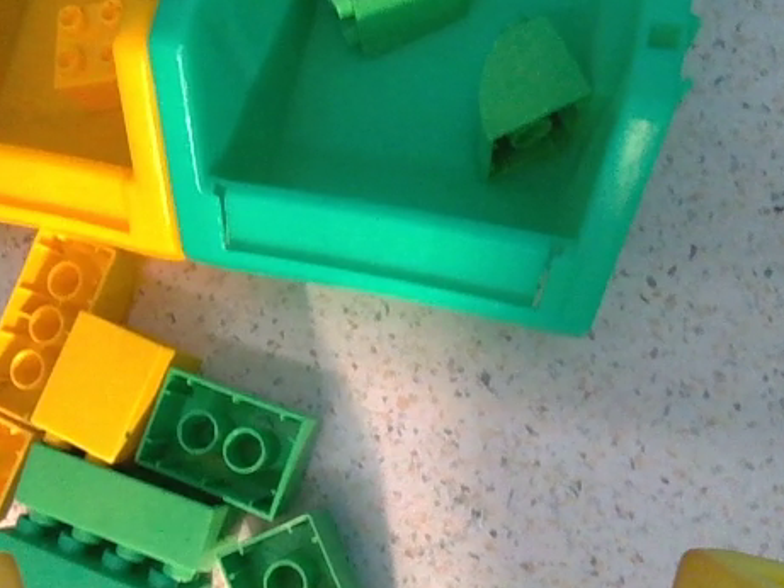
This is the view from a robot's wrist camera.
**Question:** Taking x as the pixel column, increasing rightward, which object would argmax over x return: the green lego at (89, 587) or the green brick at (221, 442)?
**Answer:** the green brick

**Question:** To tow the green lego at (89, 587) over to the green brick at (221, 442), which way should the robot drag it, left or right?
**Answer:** right

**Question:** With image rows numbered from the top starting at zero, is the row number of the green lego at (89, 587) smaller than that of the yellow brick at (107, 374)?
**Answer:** no

